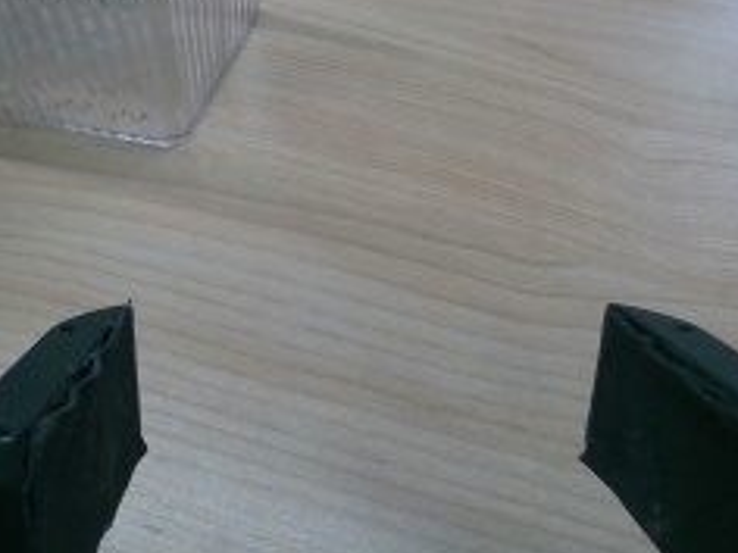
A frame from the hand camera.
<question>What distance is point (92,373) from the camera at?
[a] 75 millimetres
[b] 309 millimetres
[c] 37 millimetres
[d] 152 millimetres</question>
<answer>[a] 75 millimetres</answer>
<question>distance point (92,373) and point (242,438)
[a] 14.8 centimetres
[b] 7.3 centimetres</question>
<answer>[b] 7.3 centimetres</answer>
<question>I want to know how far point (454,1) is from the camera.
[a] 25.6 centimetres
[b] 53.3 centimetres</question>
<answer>[a] 25.6 centimetres</answer>
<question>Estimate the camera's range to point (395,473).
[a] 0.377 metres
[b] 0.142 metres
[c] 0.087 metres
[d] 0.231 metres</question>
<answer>[b] 0.142 metres</answer>
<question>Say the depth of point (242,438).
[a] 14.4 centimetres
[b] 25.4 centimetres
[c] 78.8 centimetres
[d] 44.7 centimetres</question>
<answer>[a] 14.4 centimetres</answer>
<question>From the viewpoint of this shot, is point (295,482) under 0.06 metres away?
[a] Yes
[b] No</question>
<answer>[b] No</answer>
